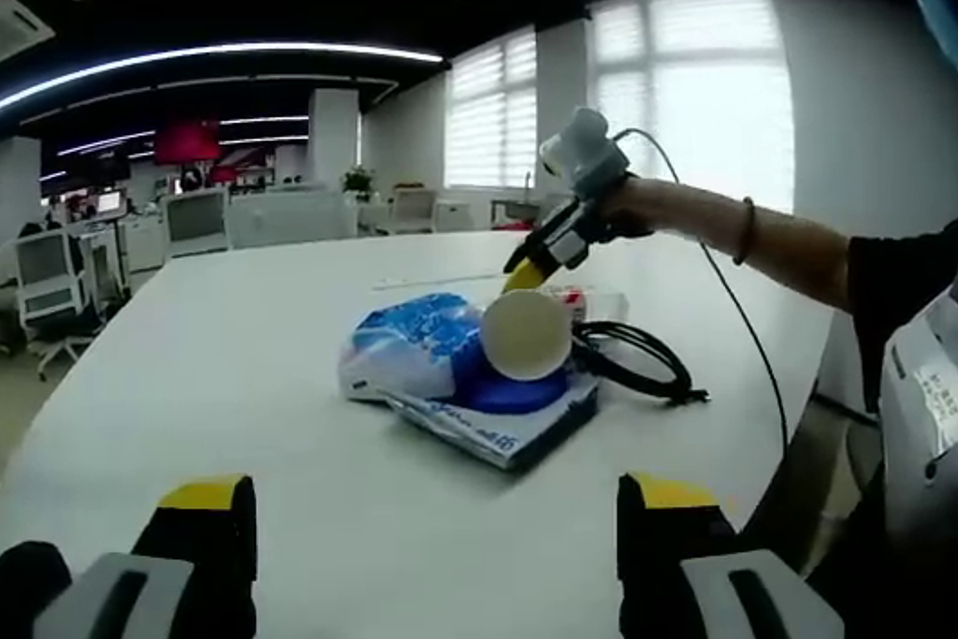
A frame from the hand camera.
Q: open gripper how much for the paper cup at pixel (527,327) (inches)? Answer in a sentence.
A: From the image, the width of the paper cup at pixel (527,327) is estimated at 2.8 inches.
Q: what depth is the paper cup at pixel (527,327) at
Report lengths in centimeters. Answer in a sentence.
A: The distance from the camera to the paper cup at pixel (527,327) is 29.6 centimeters.
